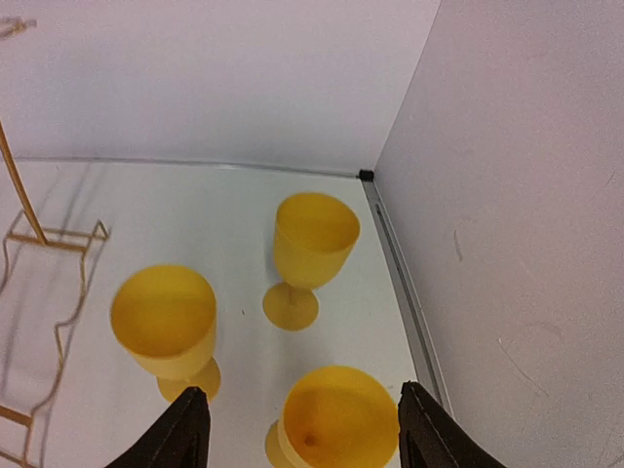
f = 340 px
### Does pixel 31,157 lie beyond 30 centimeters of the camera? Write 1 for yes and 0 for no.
1

